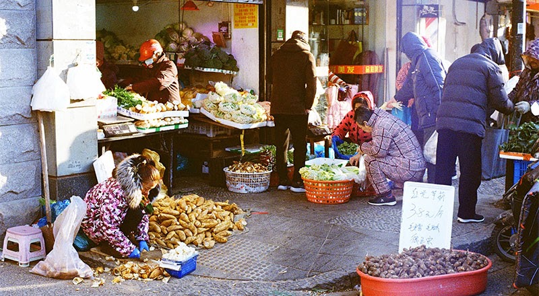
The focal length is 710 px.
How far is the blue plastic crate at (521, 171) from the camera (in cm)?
850.0
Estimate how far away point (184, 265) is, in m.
6.691
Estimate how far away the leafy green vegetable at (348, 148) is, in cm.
1134.4
